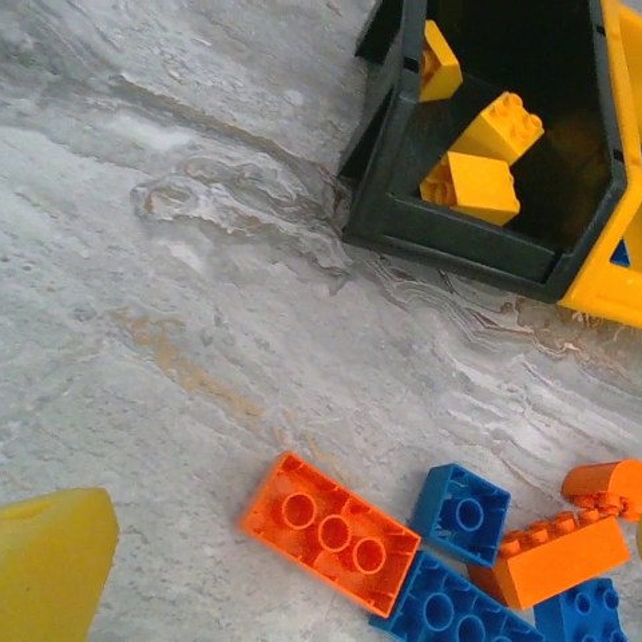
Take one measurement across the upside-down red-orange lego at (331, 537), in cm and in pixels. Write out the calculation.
Physical size ≈ 3.1 cm
Endpoints: (311, 570), (358, 496)
Size in pixels = √((358 − 311)² + (570 − 496)²) = 88 px
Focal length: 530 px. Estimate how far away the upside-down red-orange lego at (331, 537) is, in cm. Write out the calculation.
Distance = focal length × physical size / size in pixels = 530 × 3.1 / 88 = 18.7 cm
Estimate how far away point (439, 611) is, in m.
0.201
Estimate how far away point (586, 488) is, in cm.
25.3
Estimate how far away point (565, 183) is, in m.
0.274
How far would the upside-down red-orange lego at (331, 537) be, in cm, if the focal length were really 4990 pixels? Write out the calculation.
Distance = focal length × physical size / size in pixels = 4990 × 3.1 / 88 = 175.8 cm
